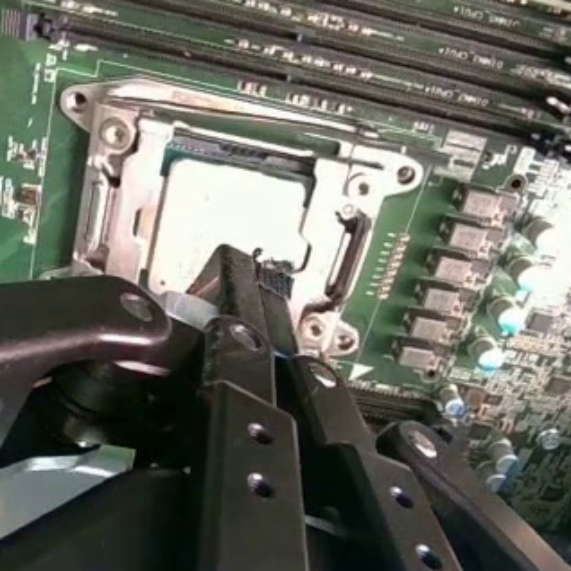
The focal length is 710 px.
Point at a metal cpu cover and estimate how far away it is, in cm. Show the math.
Pixel: (176, 189)
Opposite edges: (88, 149), (364, 250)
Size in the image = sqrt((364 - 88)^2 + (250 - 149)^2) = 294 px
Real size ≈ 8.4 cm
Distance = focal length * real size / size in the image = 710 * 8.4 / 294 = 20.3 cm
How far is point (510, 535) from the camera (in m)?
0.10
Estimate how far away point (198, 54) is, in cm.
18.5
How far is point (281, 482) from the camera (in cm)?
8.6
